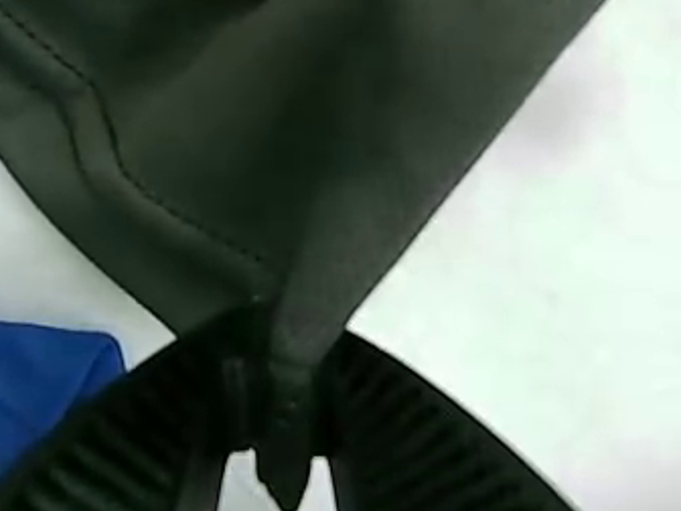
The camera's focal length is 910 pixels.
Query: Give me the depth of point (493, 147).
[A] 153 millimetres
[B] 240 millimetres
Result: A
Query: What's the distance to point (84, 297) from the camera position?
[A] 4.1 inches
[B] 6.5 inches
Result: B
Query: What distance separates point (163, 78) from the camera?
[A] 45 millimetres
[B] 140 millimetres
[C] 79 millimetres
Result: B
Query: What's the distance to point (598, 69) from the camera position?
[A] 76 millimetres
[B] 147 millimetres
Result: B
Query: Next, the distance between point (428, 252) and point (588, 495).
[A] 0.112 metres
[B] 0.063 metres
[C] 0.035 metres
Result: B
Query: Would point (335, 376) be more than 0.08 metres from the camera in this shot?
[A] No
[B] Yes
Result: B
